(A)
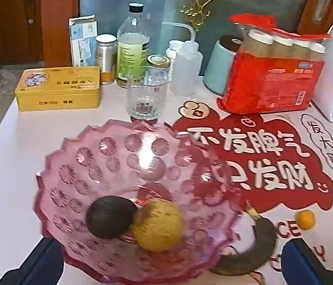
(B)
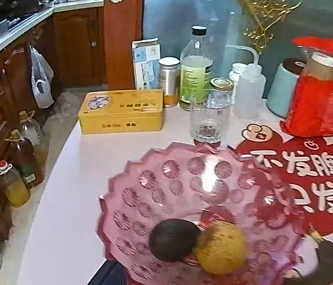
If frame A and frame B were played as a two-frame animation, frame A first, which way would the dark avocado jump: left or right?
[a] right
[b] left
a
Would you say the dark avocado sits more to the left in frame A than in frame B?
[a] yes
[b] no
a
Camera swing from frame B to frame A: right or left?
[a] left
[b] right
b
